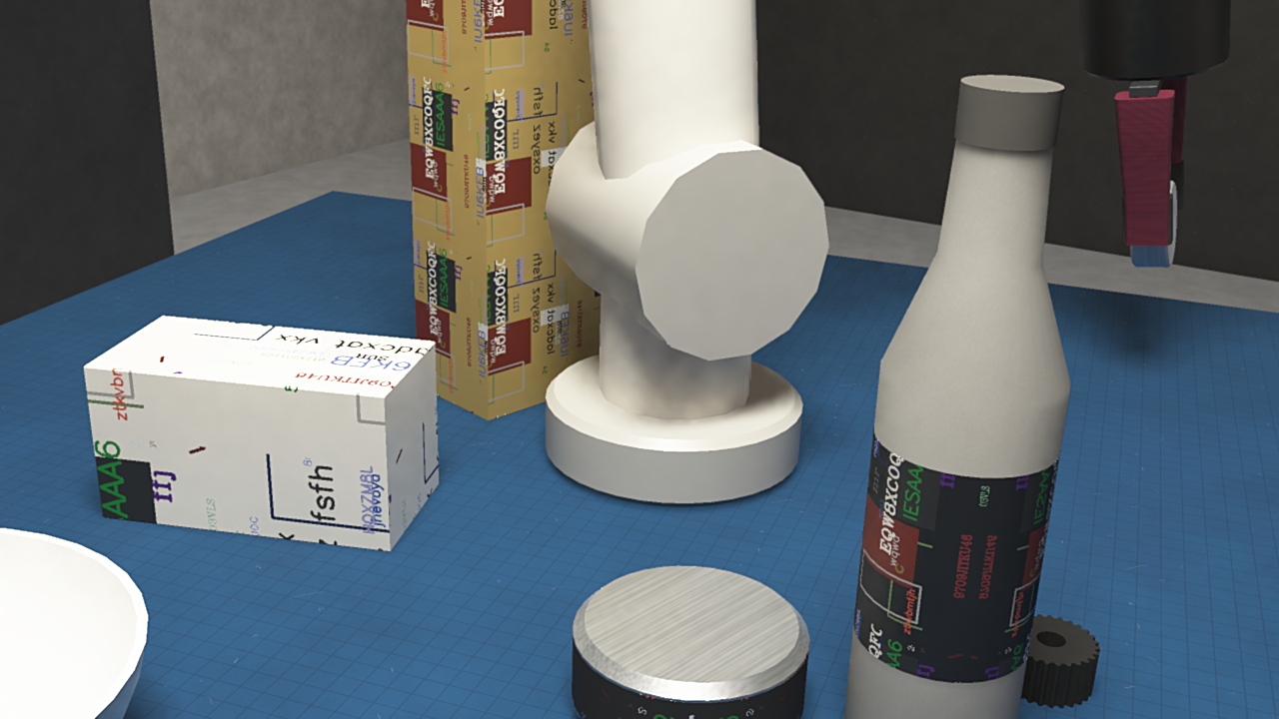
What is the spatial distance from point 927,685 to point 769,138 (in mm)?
3315

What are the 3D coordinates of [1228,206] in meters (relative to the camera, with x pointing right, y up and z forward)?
(1.373, 0.357, 3.132)

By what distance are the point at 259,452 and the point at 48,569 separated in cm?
12.3

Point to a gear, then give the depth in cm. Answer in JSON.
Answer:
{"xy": [1059, 663], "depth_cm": 49.2}

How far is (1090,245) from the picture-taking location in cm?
332.0

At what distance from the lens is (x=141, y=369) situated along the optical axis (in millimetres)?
581

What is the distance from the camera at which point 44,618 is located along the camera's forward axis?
0.472 metres

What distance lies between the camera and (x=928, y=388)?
16.27 inches

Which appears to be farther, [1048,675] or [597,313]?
[597,313]

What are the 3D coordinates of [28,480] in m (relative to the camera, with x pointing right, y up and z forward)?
(-0.292, -0.058, 0.643)

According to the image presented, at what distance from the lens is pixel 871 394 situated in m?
0.777

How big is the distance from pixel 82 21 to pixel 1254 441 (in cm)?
94.3

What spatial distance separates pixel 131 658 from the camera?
40.7 cm

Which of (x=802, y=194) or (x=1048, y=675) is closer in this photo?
(x=1048, y=675)

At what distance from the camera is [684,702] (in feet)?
1.457

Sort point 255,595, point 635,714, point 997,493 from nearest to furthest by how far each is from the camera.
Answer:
point 997,493 < point 635,714 < point 255,595

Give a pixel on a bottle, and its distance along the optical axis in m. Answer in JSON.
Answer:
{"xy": [966, 433], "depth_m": 0.411}

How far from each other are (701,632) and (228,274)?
58.8 centimetres

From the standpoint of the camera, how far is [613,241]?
60.8 cm
